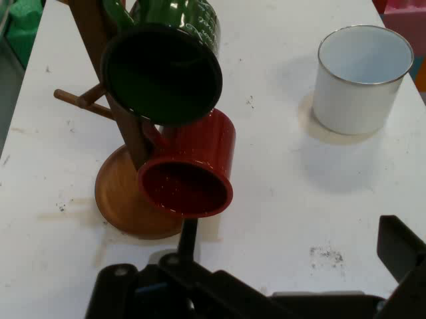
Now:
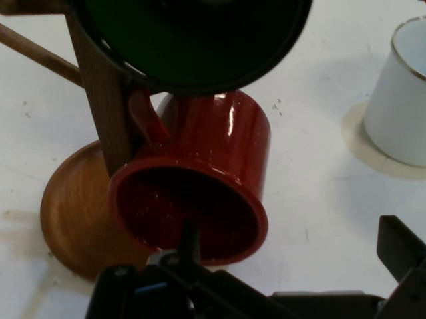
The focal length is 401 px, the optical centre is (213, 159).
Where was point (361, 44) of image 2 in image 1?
[314, 41]
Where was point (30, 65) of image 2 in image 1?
hidden
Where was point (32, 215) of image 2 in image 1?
[89, 200]
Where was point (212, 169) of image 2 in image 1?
[195, 161]
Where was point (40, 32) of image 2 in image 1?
[68, 63]
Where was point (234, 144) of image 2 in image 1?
[209, 143]
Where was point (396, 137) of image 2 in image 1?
[332, 117]
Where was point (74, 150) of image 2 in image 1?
[109, 152]
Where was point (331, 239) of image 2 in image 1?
[288, 193]
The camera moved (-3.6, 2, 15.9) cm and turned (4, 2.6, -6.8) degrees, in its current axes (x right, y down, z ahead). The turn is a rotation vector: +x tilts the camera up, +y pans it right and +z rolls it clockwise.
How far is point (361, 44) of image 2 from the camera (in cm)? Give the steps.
In image 1: (314, 41)
Lens distortion: small
Corrected for the turn = (314, 41) rotated by (-4, -2.6, 6.8) degrees = (305, 83)
Disparity in x = 305 - 361 = -56 px
Pixels from centre = 305 - 213 = 92 px
Depth = (focal length × move right - pixels from centre × move ahead) / disparity = (401 × (-3.6) - 92 × 15.9) / (-56) = (-1443.6 - 1462.8) / (-56) = -2906.4 / (-56) = 51.9 cm
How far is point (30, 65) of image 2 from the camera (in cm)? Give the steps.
In image 1: hidden, so can't triangulate
Depth by eye ≈ 47.0 cm
